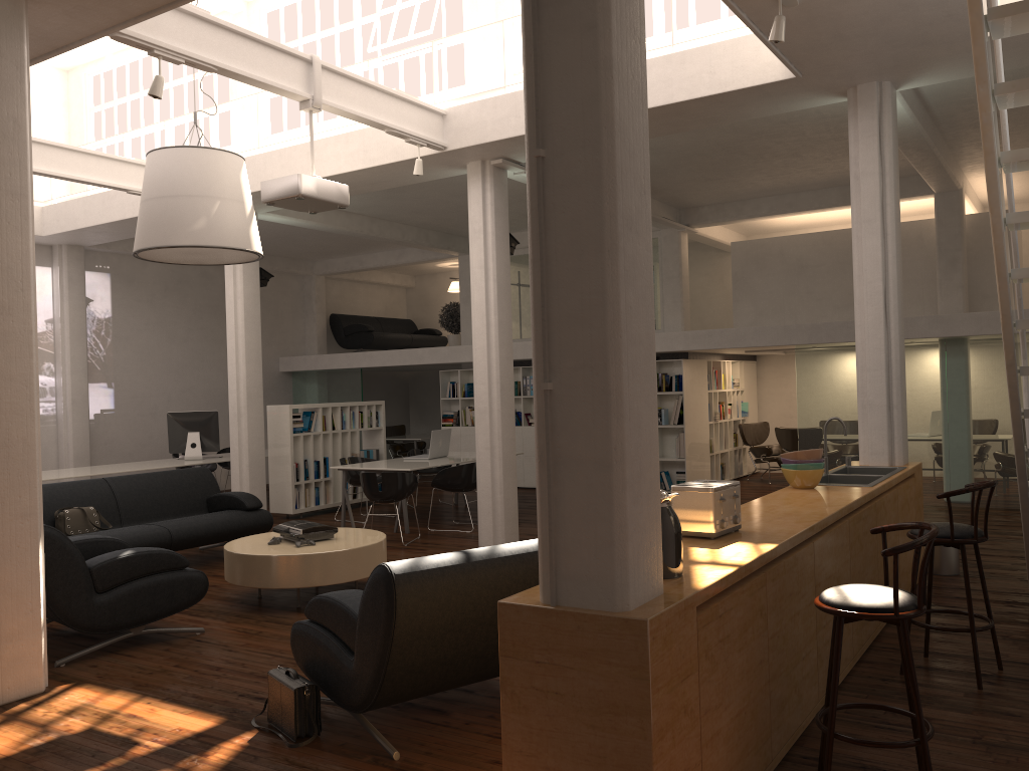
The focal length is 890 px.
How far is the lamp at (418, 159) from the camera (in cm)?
1052.9
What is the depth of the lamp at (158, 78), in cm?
753.7
